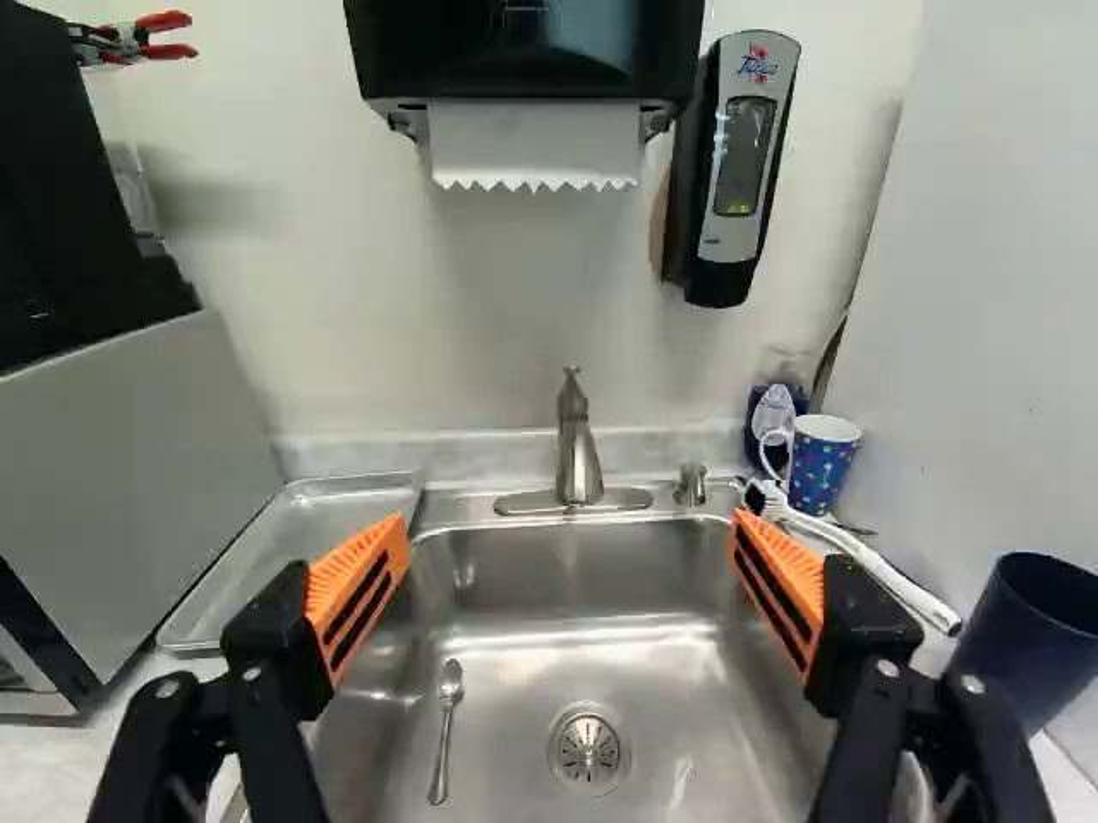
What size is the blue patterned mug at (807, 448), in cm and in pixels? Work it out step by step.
True span ~ 12.9 cm
Endpoints: (788, 492), (822, 415)
Span in pixels = sqrt((822 - 788)**2 + (492 - 415)**2) = 84 px
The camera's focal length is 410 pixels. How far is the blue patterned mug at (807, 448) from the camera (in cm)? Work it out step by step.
Depth = focal length * true span / span in pixels = 410 * 12.9 / 84 = 63.0 cm
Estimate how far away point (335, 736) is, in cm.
40.4
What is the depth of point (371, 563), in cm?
14.9
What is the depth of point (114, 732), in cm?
36.9
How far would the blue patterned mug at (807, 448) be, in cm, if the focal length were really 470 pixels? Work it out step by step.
Depth = focal length * true span / span in pixels = 470 * 12.9 / 84 = 72.2 cm
